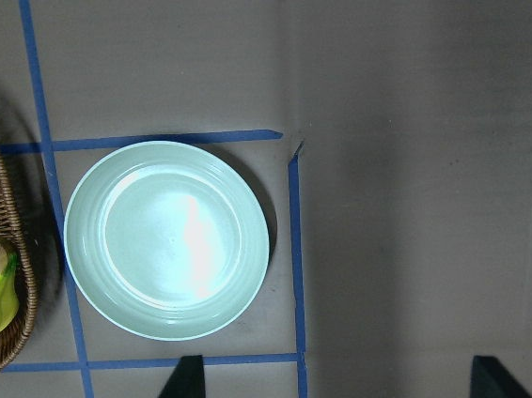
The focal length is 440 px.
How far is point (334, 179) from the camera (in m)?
0.432
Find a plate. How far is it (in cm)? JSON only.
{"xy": [167, 235], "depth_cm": 43.9}
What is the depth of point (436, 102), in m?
0.414
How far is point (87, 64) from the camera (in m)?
0.405
